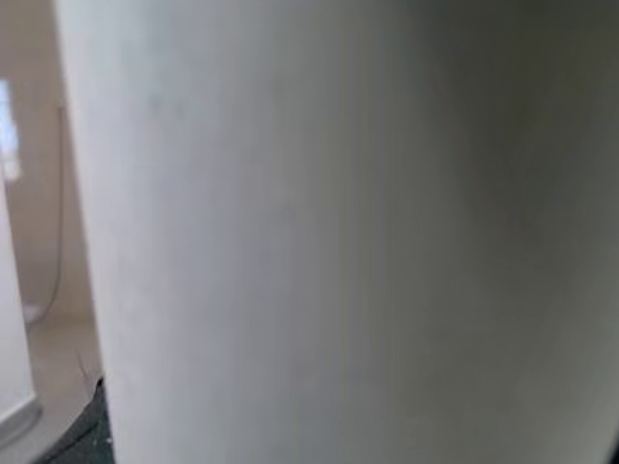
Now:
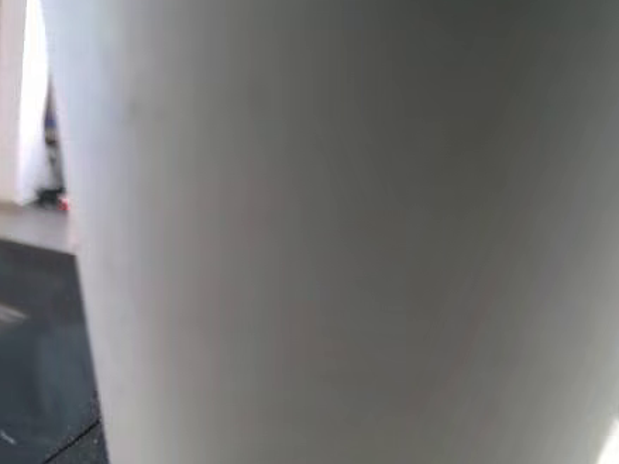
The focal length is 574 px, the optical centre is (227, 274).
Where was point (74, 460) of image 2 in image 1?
on the gripper
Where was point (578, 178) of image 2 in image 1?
out of view
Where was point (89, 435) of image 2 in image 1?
on the gripper
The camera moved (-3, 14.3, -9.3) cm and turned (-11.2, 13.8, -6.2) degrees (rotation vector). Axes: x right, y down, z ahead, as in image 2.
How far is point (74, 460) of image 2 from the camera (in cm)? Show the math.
Same point in image 1: it moves with the camera, so can't triangulate
Estimated depth ≈ 7.2 cm
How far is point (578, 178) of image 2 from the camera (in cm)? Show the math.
Same point in image 1: out of view, so can't triangulate
Estimated depth ≈ 3.9 cm
